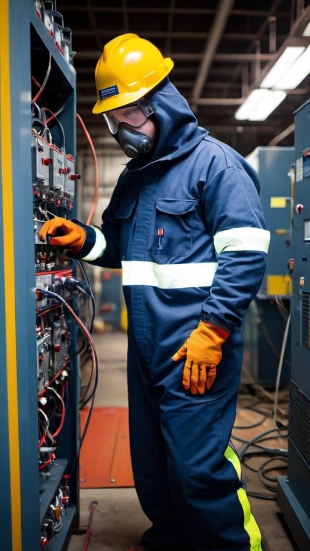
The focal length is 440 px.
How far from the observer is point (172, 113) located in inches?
57.9

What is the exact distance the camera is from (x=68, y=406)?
6.23ft

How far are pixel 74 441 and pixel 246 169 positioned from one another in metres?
1.33

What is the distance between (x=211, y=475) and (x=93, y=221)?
5.67 meters

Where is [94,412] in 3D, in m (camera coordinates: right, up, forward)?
(-0.46, -1.05, 3.33)

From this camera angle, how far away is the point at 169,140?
152cm

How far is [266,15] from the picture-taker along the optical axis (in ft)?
13.0

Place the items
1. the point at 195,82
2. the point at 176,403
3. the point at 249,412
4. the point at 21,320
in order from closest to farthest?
the point at 21,320, the point at 176,403, the point at 249,412, the point at 195,82

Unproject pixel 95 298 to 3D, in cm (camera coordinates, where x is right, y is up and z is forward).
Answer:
(-91, -36, 669)

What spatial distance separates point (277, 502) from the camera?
2068 mm

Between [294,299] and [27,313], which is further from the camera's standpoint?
[294,299]

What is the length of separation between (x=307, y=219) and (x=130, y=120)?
2.65 feet

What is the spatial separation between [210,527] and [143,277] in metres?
0.83

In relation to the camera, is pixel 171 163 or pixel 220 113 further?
pixel 220 113

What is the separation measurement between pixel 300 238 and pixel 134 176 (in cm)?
76

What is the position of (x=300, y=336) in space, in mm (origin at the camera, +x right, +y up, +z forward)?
(613, -257, 1834)

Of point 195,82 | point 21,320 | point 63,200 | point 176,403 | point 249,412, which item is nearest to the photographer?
point 21,320

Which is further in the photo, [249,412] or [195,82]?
[195,82]

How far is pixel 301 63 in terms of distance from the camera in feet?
11.2

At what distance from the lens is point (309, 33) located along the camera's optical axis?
2.91 metres

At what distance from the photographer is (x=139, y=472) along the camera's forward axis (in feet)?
5.46

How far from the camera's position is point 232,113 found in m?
5.96

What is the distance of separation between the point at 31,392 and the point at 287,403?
2.75 m
